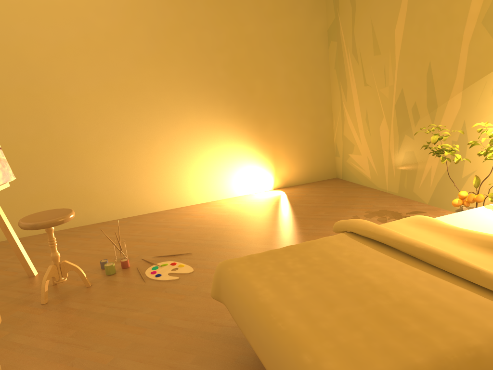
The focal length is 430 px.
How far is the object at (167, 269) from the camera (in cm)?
310.7
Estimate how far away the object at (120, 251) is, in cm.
341.7
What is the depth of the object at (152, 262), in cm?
328.8
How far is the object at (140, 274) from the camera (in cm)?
310.3
